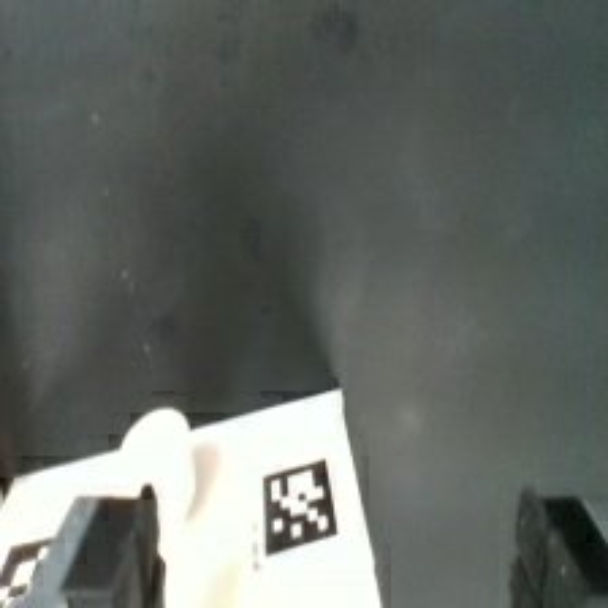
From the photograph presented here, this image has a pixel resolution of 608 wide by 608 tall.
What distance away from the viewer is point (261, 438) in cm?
14.7

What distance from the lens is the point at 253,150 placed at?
13.4 centimetres

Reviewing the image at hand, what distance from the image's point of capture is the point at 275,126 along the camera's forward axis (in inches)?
5.23

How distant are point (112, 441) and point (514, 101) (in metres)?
0.149

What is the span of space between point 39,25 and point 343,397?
0.114m

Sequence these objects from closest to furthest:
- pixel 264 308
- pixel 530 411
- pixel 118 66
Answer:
1. pixel 118 66
2. pixel 264 308
3. pixel 530 411

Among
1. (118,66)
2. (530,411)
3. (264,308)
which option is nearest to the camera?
(118,66)

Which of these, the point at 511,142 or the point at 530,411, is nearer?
the point at 511,142

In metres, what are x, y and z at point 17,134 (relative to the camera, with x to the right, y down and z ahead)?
(-0.084, -0.027, 0.124)

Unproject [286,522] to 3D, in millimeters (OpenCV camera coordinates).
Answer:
(-7, 37, 127)

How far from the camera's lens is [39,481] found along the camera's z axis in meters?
0.146

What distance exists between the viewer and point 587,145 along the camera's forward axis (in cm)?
14.7

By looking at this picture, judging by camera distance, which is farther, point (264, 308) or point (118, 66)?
point (264, 308)

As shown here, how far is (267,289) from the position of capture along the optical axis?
5.66 inches

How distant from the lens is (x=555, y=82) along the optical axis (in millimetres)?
141

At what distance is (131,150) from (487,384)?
0.435 ft

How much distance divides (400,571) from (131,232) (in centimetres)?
12.7

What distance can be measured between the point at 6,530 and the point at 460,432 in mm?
157

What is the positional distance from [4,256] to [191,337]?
57mm

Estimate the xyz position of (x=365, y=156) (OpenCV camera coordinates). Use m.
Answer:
(0.018, -0.026, 0.138)

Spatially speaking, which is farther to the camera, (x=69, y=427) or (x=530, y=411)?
(x=530, y=411)

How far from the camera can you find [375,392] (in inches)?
6.21

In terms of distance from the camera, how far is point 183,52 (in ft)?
0.410
